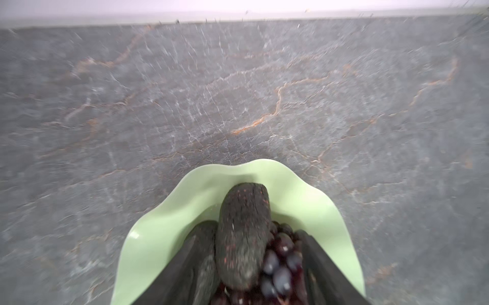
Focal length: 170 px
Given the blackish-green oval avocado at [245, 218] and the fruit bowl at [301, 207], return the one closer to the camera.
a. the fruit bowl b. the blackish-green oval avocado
b
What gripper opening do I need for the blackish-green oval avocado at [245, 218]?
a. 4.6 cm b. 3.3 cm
a
